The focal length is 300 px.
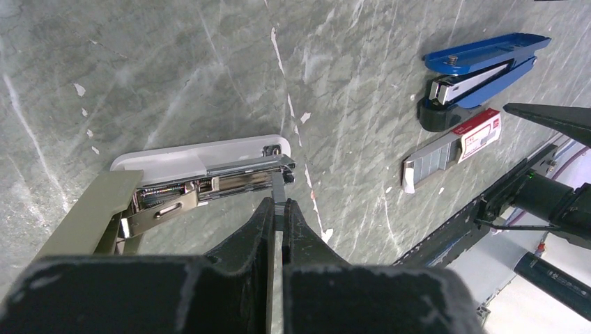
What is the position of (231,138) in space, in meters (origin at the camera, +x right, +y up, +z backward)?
(-0.039, 0.019, -0.188)

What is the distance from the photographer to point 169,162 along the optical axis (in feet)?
0.522

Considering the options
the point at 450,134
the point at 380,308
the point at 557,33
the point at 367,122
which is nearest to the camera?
the point at 380,308

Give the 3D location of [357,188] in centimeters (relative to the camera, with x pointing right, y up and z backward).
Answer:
(5.8, -1.8, -27.8)

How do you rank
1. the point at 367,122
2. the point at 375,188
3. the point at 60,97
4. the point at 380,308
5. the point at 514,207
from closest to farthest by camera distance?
the point at 380,308 → the point at 60,97 → the point at 367,122 → the point at 375,188 → the point at 514,207

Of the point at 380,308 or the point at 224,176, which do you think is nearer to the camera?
the point at 380,308

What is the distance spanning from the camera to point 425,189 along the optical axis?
34.8 cm

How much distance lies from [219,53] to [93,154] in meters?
0.082

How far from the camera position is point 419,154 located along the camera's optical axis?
297 millimetres

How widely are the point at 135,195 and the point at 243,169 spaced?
5.5 centimetres

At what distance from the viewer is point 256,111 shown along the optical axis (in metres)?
0.188

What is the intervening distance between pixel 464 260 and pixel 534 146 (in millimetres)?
225

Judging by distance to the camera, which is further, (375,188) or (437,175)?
(437,175)

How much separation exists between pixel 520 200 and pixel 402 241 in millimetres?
253

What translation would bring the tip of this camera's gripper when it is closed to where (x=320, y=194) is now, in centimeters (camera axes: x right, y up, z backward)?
(2.7, -0.4, -10.4)

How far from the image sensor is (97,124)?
5.70 inches

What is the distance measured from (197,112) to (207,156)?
0.025 m

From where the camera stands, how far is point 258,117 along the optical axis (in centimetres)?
19.0

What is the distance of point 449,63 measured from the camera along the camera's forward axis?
0.764ft

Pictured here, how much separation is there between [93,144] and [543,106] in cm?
31.3

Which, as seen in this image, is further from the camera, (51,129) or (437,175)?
(437,175)

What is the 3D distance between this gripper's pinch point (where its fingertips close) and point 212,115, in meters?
0.068

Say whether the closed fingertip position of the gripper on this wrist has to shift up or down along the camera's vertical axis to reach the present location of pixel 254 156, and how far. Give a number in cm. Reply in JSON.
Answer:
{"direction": "up", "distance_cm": 2.5}

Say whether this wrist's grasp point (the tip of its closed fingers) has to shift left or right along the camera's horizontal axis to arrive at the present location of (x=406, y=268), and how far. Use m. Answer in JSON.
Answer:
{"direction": "right", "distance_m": 0.019}

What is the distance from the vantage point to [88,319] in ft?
0.100

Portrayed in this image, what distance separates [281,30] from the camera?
17.3cm

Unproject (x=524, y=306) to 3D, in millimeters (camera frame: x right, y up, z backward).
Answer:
(1128, -677, -1460)
